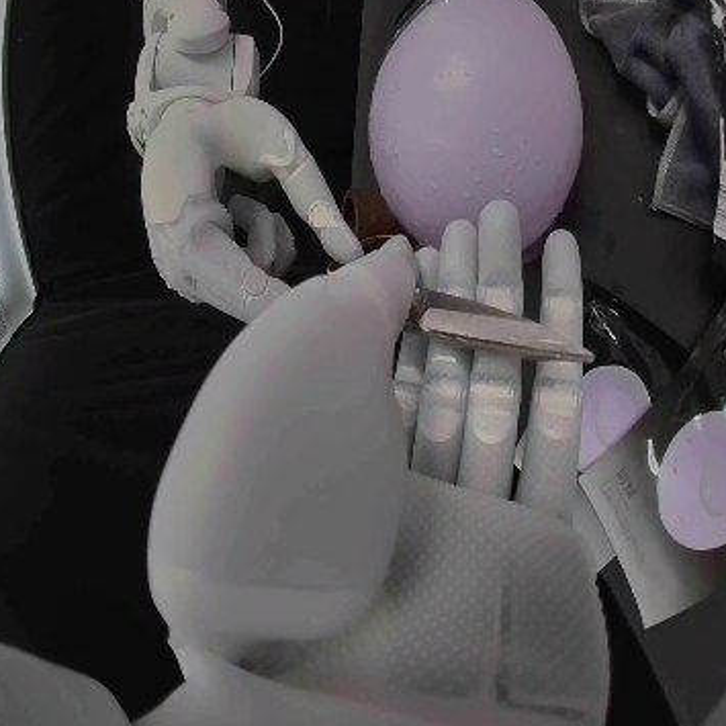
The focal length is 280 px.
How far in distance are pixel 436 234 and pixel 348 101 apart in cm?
121.7

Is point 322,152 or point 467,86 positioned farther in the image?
point 322,152

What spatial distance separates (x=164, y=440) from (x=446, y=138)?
73.1cm

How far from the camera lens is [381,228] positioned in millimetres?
382

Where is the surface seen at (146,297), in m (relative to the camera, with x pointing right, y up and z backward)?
(-0.920, 0.206, -0.945)

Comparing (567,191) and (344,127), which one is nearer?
(567,191)

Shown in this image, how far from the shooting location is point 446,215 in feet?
0.487

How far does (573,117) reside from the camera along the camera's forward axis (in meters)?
0.107

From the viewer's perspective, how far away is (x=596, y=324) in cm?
16.6

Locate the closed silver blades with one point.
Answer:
(500,328)

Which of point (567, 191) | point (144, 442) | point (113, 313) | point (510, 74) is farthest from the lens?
point (113, 313)

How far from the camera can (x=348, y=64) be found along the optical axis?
0.928m

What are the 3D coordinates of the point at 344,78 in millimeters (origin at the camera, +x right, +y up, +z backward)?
(-76, 993, -956)

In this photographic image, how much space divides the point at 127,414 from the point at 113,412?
0.195 feet

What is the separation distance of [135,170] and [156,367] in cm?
73.8

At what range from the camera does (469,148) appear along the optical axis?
0.119 meters

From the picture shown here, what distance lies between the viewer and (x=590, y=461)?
0.179 metres

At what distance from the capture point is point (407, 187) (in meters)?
0.151
